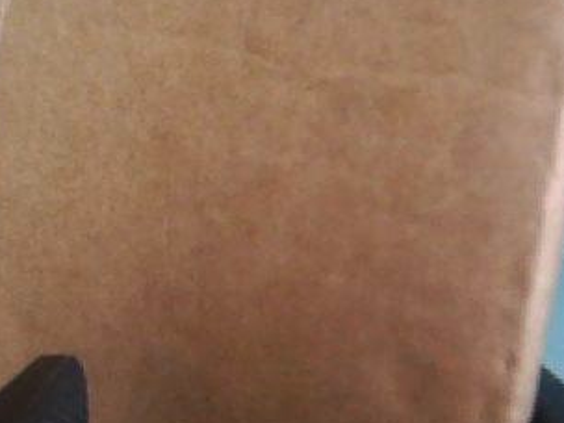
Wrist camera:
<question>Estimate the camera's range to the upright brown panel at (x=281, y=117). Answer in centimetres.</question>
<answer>12.0 cm</answer>
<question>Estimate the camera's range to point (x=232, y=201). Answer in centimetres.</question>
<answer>12.5 cm</answer>
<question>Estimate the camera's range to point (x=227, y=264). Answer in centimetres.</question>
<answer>12.6 cm</answer>
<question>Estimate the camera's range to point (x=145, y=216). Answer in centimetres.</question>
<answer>13.5 cm</answer>
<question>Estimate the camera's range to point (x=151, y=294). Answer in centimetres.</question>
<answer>13.4 cm</answer>
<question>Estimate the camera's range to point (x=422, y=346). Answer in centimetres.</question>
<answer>10.9 cm</answer>
